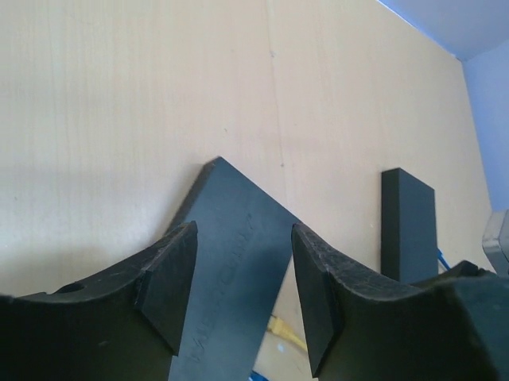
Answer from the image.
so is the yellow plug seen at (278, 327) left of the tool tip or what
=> No.
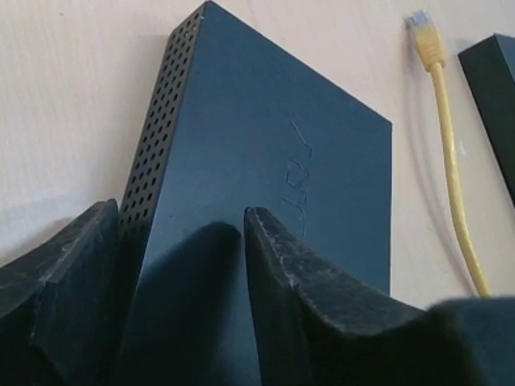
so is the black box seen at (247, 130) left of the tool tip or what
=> No.
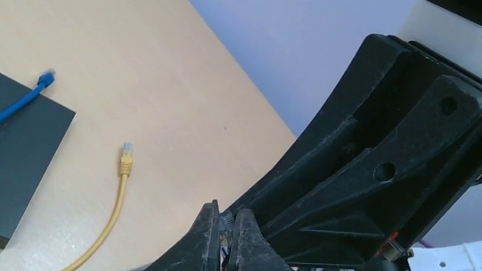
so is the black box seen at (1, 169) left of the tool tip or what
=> Yes.
